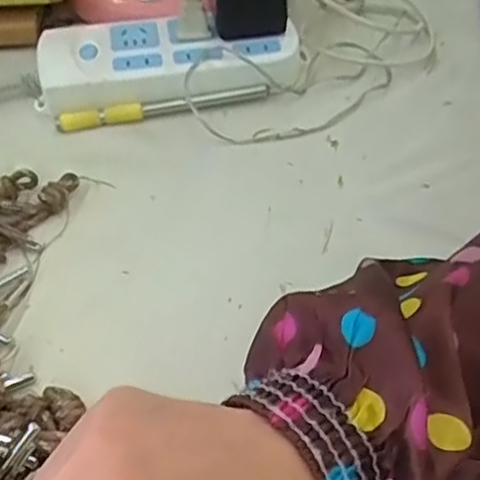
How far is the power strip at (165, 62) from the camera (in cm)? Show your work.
Edge pixels: (37, 74), (298, 38)
True size ≈ 19.2 cm
Apparent size = √((298 - 37)² + (74 - 38)²) = 263 px
Focal length ≈ 660 px
Depth = focal length · true size / apparent size = 660 · 19.2 / 263 = 48.2 cm
